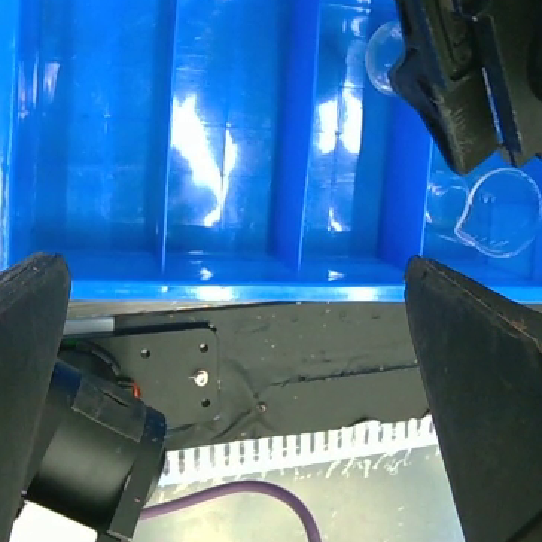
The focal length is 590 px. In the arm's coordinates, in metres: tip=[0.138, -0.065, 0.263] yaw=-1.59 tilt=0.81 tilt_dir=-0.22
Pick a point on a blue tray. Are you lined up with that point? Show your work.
Blue tray: at (195, 140)
Where the gripper would land if lowered straight down: (162, 190)
Offset right in the picture: about 0.023 m
Offset up in the picture: about 0.032 m
Picture right, in the arm's axes = (cos(yaw), sin(yaw)) = (cos(-1.59), sin(-1.59)) = (-0.019, -1.000)
Picture up, in the arm's axes = (-sin(yaw), cos(yaw)) = (1.000, -0.019)
Move = offset right * picture right + offset up * picture up = 0.023 * (-0.019, -1.000) + 0.032 * (1.000, -0.019) = (0.032, -0.024) m
Goal = tip + move = (0.138, -0.065) + (0.032, -0.024) = (0.170, -0.089) m
Length of the move = sqrt(0.032^2 + (-0.024)^2) = 0.040 m
Lined up (within 0.02 m)? 0.040 >= 0.02, so no
